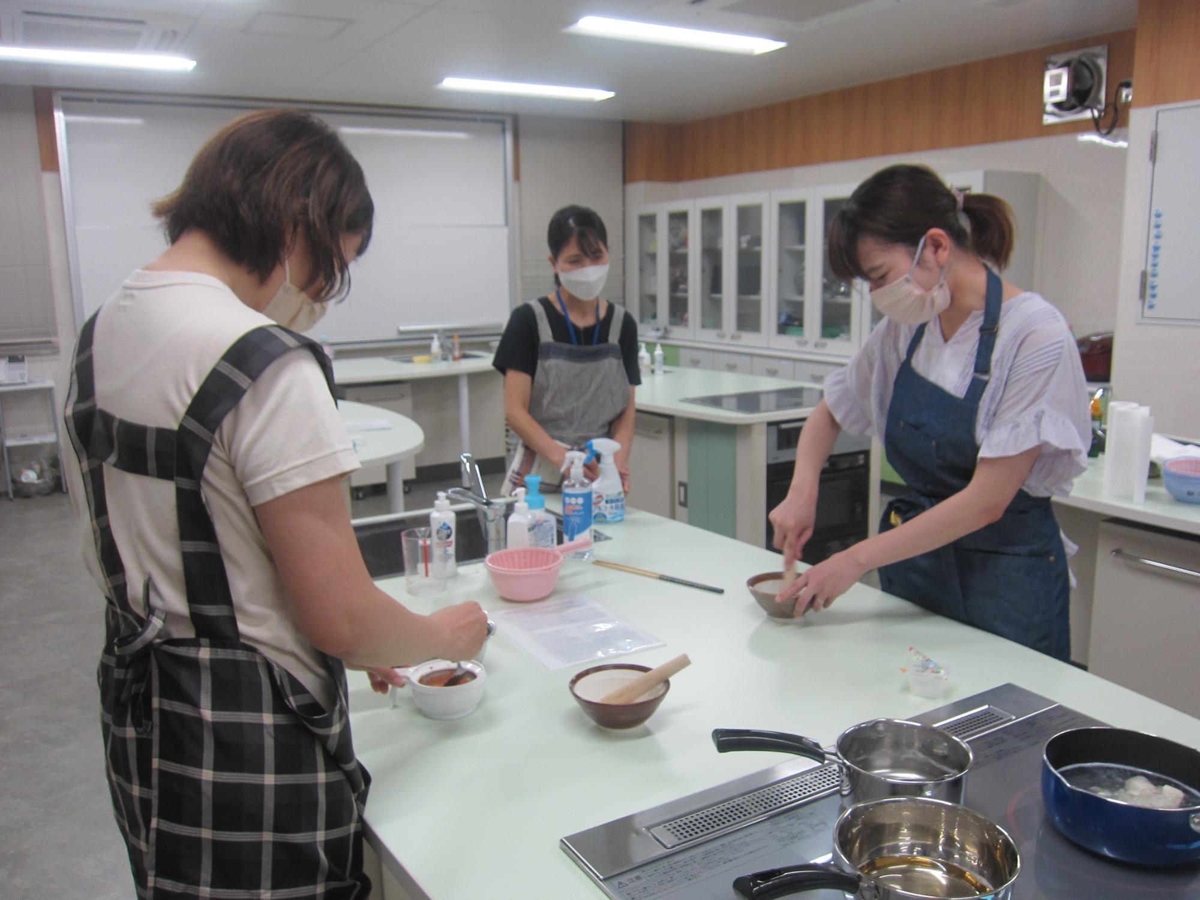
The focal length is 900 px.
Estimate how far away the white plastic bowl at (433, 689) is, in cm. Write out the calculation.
Edges: (404, 688), (485, 688)
Physical size ≈ 11.7 cm
Size in the image = 485 - 404 = 81 px
Depth = focal length · physical size / size in the image = 900 · 11.7 / 81 = 130.0 cm
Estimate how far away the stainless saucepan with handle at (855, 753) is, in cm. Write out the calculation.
Edges: (719, 752), (962, 740)
Physical size ≈ 29.5 cm
Size in the image = √((962 - 719)² + (752 - 740)²) = 243 px
Depth = focal length · physical size / size in the image = 900 · 29.5 / 243 = 109.3 cm
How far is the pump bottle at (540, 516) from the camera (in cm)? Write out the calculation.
Edges: (537, 475), (544, 547)
Physical size ≈ 15.7 cm
Size in the image = √((544 - 537)² + (547 - 475)²) = 72 px
Depth = focal length · physical size / size in the image = 900 · 15.7 / 72 = 196.2 cm
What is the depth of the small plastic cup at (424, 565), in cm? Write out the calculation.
Edges: (421, 527), (427, 595)
Physical size ≈ 14.1 cm
Size in the image = √((427 - 421)² + (595 - 527)²) = 68 px
Depth = focal length · physical size / size in the image = 900 · 14.1 / 68 = 186.6 cm
